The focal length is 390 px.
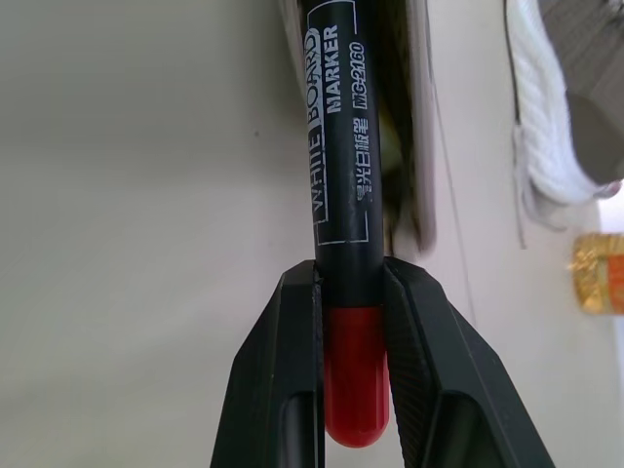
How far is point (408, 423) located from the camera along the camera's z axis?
6.9cm

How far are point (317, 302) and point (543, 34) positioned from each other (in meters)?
0.378

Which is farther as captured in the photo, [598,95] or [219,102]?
[598,95]

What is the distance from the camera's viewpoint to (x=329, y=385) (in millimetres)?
90

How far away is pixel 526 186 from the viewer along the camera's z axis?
1.168 feet

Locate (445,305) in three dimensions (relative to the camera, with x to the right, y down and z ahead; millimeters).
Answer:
(26, 14, 73)

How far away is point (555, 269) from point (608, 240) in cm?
8.0

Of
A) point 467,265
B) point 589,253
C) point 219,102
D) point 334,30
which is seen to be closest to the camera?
point 334,30

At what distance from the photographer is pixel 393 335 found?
8.1 cm

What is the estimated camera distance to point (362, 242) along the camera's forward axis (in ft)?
0.294

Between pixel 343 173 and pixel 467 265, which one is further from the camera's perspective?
pixel 467 265

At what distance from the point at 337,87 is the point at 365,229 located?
33 mm

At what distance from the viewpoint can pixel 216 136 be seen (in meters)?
0.147

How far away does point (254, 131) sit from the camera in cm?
15.9

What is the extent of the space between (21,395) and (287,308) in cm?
8.4

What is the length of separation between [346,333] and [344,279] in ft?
0.041

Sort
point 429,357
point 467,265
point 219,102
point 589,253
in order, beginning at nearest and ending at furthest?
point 429,357 → point 219,102 → point 467,265 → point 589,253

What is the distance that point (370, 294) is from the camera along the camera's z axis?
89 mm

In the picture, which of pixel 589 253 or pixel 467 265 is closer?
pixel 467 265

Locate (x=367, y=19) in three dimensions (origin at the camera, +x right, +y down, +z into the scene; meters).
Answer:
(0.014, -0.050, 0.090)

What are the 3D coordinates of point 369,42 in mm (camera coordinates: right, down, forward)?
(15, -45, 90)

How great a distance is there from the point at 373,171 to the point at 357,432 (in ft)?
0.204

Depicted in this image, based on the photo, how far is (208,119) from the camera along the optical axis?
145 millimetres
